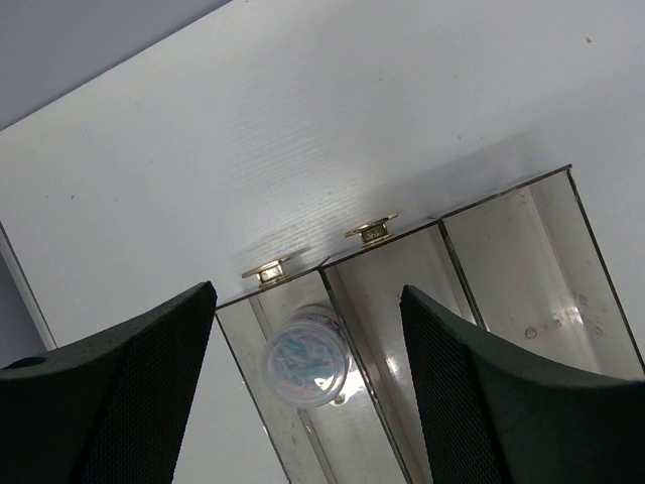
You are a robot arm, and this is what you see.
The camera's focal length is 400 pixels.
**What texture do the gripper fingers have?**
The black fingers have a fine, ridged or mesh-like texture on their sides.

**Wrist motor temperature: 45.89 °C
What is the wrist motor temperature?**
The wrist motor temperature is 45.89 °C.

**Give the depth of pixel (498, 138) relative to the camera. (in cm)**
28.4

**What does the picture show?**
Black gripper fingers are held over a clear divided organizer on a white surface, with a round clear container in one compartment.

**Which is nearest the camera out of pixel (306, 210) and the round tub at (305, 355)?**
round tub at (305, 355)

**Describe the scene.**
A clear box with dark-edged compartments sits at an angle on a white surface, with small gold-coloured metal pieces along its outer edge. One compartment holds a round clear container with something light blue in it, and the others in view look empty. Two black gripper fingers reach in from the bottom of the view.

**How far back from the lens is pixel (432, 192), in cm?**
29.4

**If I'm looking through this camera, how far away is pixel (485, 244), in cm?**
29.2

